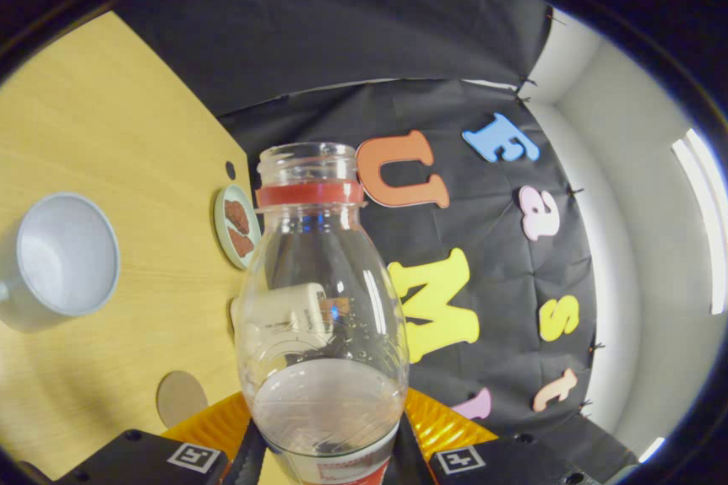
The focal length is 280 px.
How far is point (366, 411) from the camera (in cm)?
8.9
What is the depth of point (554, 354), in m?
0.86
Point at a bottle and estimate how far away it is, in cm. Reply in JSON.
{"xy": [316, 306], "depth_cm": 8.5}
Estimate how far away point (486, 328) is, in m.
0.85
